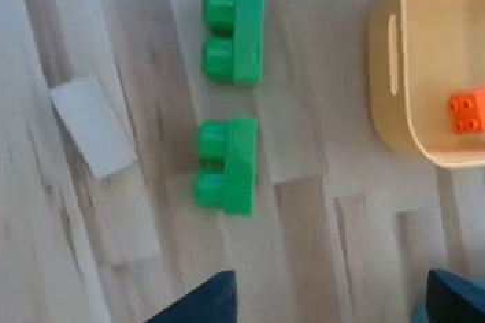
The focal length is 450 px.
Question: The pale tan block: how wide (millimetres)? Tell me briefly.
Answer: The real-world width of the pale tan block is close to 30 millimetres.

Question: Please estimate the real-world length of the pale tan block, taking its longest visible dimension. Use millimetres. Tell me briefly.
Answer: At full length, the pale tan block measures close to 62 millimetres.

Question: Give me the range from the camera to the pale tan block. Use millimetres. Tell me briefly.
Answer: The z-distance from the camera to the pale tan block is 281 millimetres.

